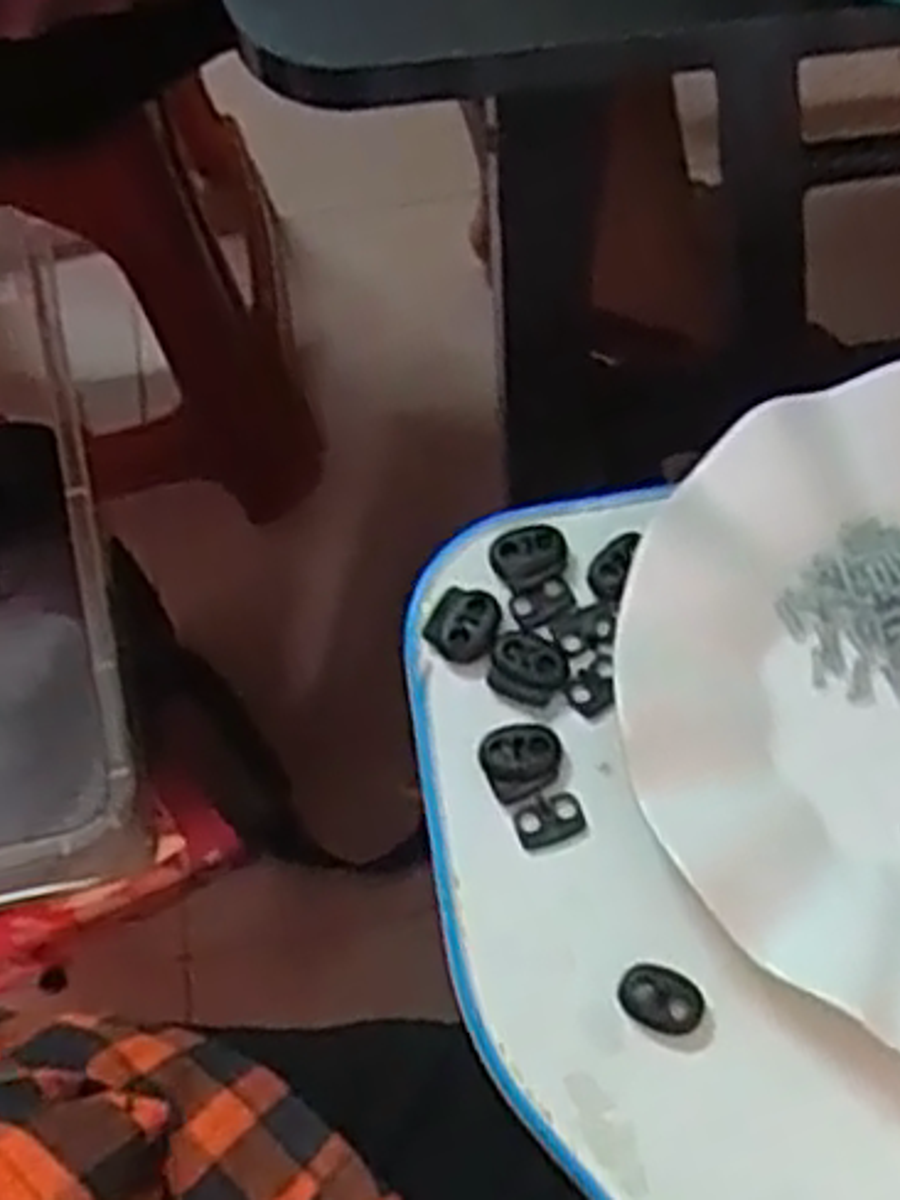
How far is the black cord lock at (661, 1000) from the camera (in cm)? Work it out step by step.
Edges: (618, 1000), (704, 1000)
Physical size ≈ 2.1 cm
Apparent size = 704 − 618 = 86 px
Focal length ≈ 1470 px
Depth = focal length × physical size / apparent size = 1470 × 2.1 / 86 = 35.9 cm
